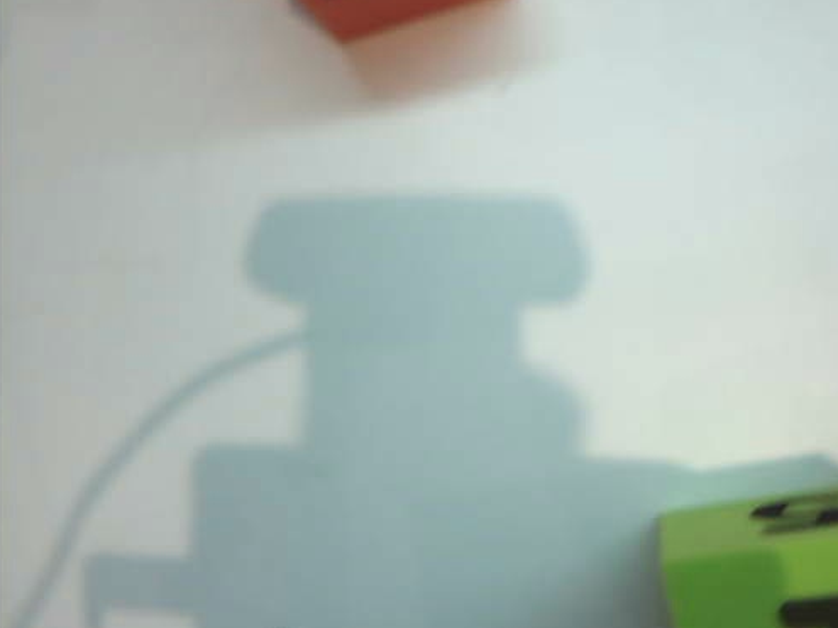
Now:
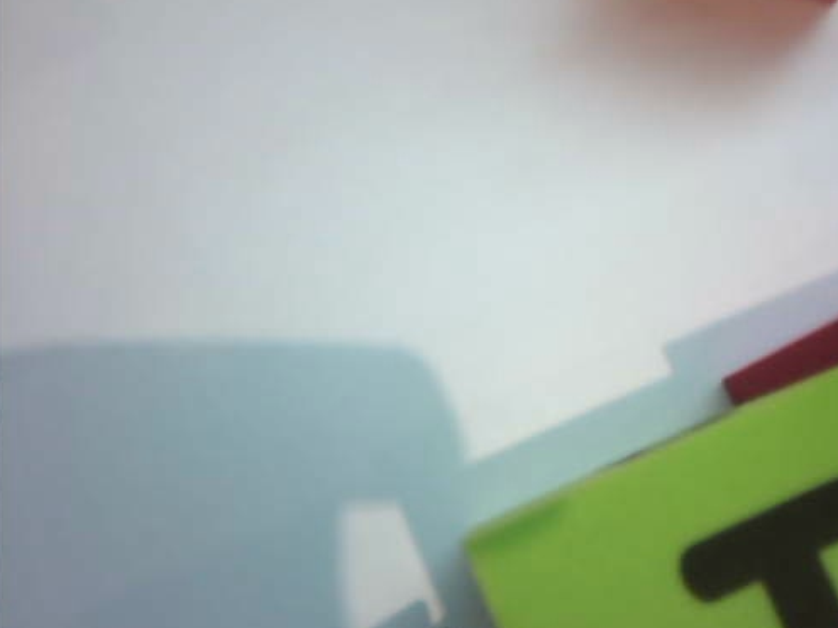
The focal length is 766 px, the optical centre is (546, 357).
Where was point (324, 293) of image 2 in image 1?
[814, 115]
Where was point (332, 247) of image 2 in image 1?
[827, 83]
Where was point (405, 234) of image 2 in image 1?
out of view
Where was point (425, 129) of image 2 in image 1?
out of view
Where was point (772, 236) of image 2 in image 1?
out of view
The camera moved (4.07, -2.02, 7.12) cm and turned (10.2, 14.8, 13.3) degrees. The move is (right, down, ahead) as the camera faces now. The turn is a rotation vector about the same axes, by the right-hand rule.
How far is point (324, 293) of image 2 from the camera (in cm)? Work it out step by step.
Match in image 1: (814, 115)
Lens distortion: small
Without the rotation = (814, 115) rotated by (-10.2, -14.8, -13.3) degrees = (559, 237)
Shift in x = 559 − 324 = 235 px
Pixels from centre = 559 − 546 = 13 px
Depth = (focal length × move right − pixels from centre × move ahead) / shift = (766 × 4.07 − 13 × 7.12) / 235 = (3117.62 − 92.56) / 235 = 3025.06 / 235 = 12.9 cm
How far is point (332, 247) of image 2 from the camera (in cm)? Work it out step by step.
Match in image 1: (827, 83)
Lens distortion: small
Without the rotation = (827, 83) rotated by (-10.2, -14.8, -13.3) degrees = (563, 208)
Shift in x = 563 − 332 = 231 px
Pixels from centre = 563 − 546 = 17 px
Depth = (focal length × move right − pixels from centre × move ahead) / shift = (766 × 4.07 − 17 × 7.12) / 231 = (3117.62 − 121.04) / 231 = 2996.58 / 231 = 13.0 cm
